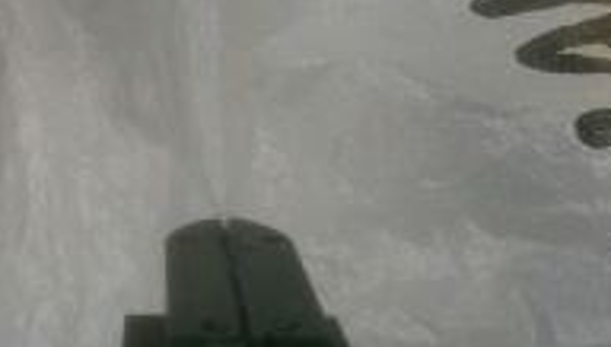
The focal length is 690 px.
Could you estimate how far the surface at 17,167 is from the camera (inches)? 6.2 in
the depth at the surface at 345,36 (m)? 0.176 m
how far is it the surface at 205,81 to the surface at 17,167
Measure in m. 0.050 m
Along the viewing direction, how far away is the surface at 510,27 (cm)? 17.8 cm
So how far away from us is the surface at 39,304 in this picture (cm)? 14.0 cm
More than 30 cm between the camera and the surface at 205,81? no
